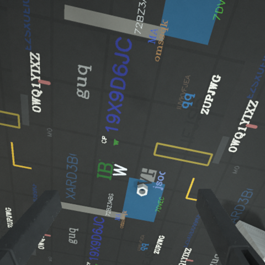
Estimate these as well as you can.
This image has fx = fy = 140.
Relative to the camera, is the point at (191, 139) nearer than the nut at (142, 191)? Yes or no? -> Yes.
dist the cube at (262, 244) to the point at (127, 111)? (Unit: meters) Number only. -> 0.227
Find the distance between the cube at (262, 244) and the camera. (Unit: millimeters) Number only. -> 162
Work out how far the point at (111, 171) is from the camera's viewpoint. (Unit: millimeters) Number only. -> 185
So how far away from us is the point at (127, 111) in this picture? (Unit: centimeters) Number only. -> 15.9
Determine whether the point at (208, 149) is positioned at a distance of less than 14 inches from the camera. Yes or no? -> Yes.
